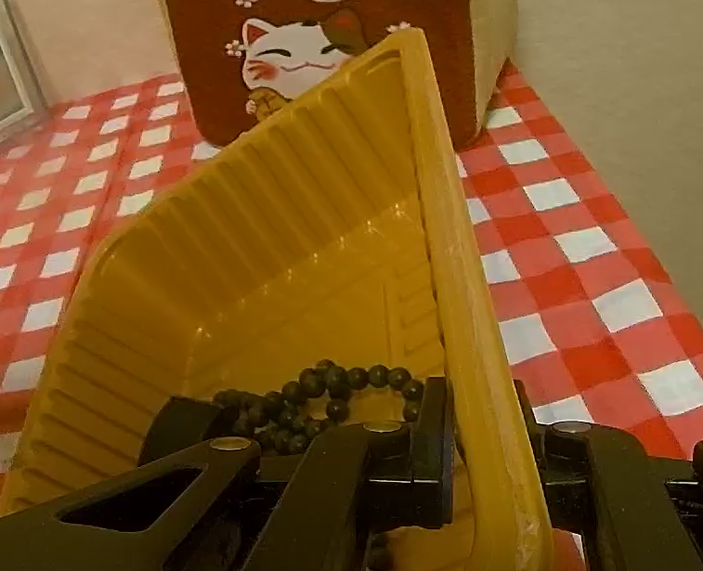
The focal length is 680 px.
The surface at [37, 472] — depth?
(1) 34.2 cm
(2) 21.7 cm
2
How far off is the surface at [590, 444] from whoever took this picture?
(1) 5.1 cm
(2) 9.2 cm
2
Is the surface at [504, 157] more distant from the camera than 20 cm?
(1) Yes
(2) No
1
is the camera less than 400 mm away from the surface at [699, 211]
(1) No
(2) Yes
1
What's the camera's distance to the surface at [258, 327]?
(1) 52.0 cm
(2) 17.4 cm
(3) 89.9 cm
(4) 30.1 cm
4
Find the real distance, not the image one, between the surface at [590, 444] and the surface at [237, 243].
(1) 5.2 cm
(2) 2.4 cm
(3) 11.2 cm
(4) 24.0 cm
4
